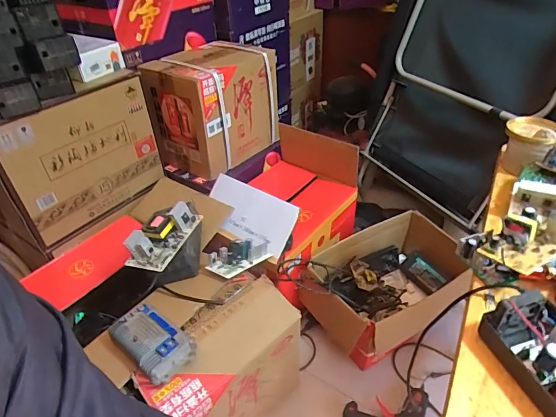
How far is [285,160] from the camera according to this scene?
120.1 cm

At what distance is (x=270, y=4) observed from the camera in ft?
3.984

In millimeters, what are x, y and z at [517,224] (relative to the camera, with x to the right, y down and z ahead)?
(297, 20, 475)

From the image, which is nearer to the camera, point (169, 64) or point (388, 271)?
point (169, 64)

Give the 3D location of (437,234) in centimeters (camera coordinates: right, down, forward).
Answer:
(47.1, 7.8, 113.0)

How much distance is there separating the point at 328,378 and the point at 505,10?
3.458 feet

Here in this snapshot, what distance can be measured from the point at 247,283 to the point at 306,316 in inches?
12.65

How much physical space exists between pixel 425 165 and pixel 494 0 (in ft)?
1.551

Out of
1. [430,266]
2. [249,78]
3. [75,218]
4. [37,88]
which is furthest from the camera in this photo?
[430,266]

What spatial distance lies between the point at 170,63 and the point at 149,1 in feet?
0.478

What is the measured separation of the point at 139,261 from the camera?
784mm

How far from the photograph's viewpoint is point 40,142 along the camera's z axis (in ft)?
2.583

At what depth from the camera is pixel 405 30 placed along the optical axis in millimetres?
1172

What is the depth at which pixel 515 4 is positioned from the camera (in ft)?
3.225

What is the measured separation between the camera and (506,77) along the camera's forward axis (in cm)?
105.6

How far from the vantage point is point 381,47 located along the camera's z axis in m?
1.300

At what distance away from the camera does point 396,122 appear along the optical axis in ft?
4.022

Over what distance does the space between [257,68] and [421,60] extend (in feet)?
1.788

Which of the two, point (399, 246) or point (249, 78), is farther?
point (399, 246)

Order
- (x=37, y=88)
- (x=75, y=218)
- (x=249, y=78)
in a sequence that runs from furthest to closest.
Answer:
(x=249, y=78) > (x=75, y=218) > (x=37, y=88)

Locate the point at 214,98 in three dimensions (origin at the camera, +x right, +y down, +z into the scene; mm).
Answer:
(-157, -270, 944)

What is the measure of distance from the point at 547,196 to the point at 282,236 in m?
0.520

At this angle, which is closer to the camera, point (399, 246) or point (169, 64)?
point (169, 64)
